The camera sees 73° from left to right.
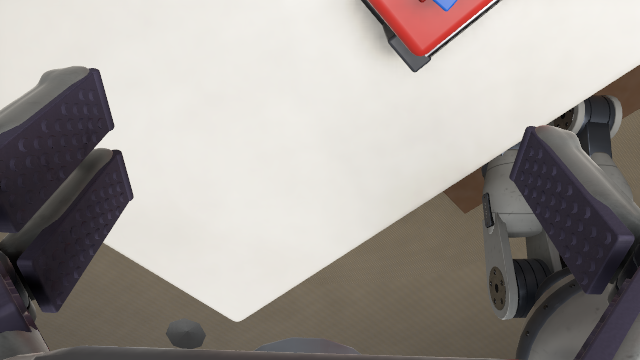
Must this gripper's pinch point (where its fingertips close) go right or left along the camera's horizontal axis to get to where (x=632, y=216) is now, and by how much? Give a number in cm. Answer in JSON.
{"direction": "right", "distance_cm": 6.7}

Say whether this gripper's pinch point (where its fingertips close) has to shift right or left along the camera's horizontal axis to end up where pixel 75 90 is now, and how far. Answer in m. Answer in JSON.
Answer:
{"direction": "left", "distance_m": 0.060}

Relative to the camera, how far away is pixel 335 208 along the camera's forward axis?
55.4 cm

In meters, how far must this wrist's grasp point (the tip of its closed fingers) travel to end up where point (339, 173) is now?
0.391

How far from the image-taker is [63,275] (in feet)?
0.352

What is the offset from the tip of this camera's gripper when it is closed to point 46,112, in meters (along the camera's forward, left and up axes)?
(-0.034, 0.061, 0.004)

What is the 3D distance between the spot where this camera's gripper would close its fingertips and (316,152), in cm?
37.4

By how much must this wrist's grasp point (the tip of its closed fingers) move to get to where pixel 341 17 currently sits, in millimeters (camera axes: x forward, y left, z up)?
(285, -21, 145)

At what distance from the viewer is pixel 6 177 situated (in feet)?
0.283

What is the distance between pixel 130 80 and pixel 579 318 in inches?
22.85

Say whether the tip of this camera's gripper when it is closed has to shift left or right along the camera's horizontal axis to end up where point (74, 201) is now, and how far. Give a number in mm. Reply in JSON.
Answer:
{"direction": "left", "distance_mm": 63}

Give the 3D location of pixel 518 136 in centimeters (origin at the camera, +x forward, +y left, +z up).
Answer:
(49.0, -22.3, 4.9)

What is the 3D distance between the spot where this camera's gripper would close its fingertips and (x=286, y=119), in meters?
0.355

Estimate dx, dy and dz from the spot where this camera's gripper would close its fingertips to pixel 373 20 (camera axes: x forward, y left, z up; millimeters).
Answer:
(286, -52, 142)

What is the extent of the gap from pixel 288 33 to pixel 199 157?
18.3 centimetres

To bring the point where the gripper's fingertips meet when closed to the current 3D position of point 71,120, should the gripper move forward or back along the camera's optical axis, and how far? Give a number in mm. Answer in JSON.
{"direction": "back", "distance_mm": 26}

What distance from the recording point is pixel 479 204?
4.860ft

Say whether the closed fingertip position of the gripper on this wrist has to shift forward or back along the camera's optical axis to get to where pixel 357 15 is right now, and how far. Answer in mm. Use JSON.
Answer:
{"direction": "forward", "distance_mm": 283}

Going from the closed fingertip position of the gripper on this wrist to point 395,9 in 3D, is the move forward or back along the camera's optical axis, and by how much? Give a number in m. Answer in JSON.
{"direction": "forward", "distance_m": 0.210}

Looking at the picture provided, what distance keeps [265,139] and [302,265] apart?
0.208m
